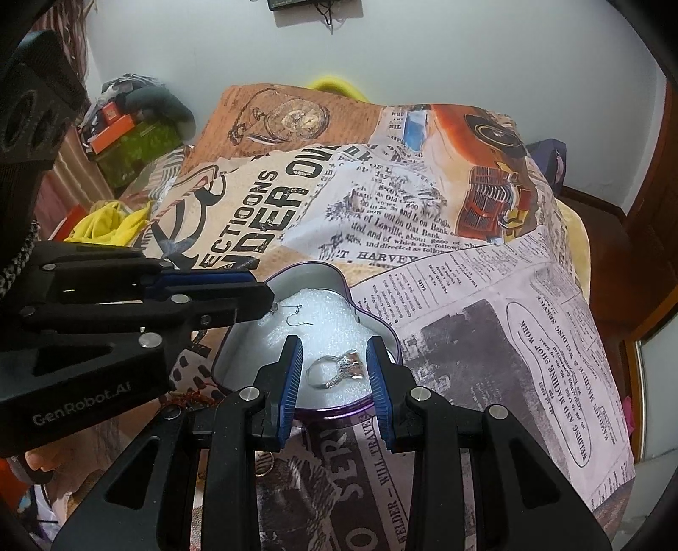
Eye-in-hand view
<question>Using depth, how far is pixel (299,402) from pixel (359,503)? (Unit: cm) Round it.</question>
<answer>6 centimetres</answer>
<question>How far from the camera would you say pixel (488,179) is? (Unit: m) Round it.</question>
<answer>0.32 metres</answer>
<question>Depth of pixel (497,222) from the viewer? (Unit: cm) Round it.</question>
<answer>24 centimetres</answer>
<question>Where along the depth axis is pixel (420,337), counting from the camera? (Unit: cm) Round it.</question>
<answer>16 centimetres</answer>
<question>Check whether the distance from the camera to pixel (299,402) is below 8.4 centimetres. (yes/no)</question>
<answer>no</answer>
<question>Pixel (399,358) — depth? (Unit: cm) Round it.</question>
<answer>13 centimetres</answer>
